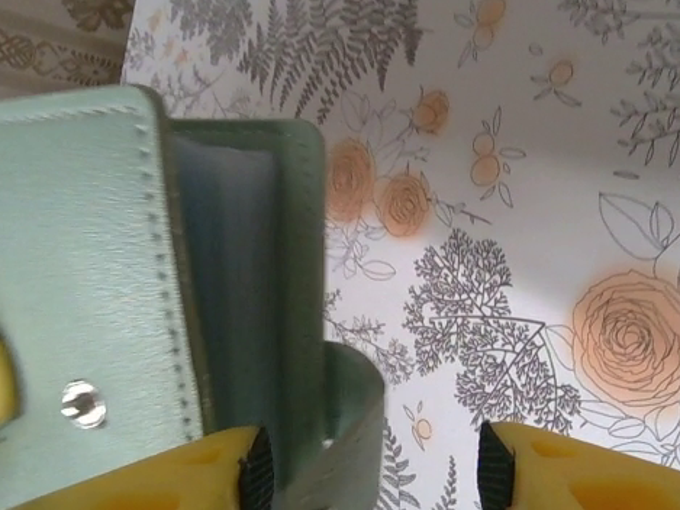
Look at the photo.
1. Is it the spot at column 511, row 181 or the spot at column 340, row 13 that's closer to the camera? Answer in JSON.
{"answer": "spot at column 511, row 181"}
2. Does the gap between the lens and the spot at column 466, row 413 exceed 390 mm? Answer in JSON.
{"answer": false}
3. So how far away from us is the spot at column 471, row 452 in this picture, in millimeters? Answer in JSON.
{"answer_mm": 204}
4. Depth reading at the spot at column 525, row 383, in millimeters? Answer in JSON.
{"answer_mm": 188}
